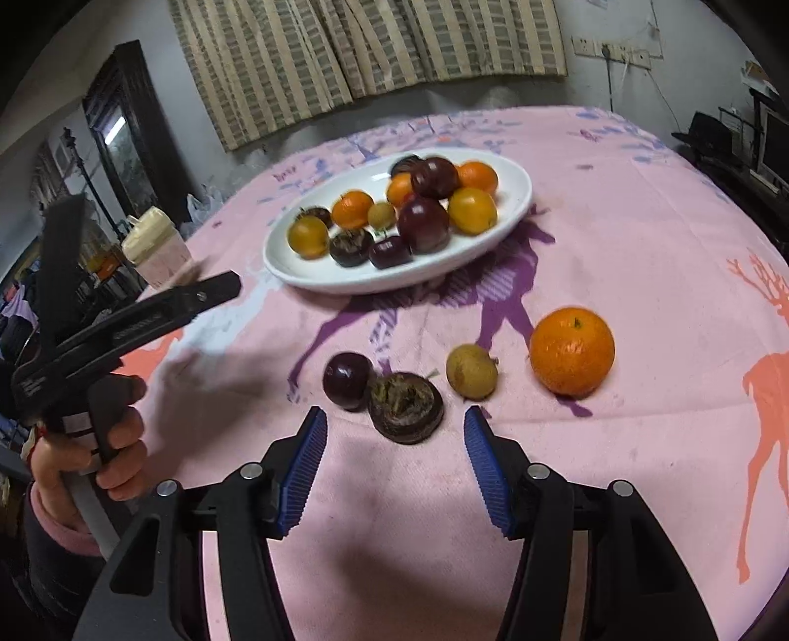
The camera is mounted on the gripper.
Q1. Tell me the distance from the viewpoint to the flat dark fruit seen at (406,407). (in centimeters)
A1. I'd estimate 13.5 centimeters.

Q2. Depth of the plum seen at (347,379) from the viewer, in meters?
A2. Roughly 0.148 meters from the viewpoint.

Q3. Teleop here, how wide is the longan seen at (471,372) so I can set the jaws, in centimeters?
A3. My estimate is 2.9 centimeters.

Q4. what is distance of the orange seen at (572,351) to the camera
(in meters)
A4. Estimated at 0.117 meters.

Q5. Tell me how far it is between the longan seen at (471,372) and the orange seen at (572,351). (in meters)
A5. That's roughly 0.048 meters.

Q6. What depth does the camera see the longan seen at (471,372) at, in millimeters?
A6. Depth: 136 millimeters.

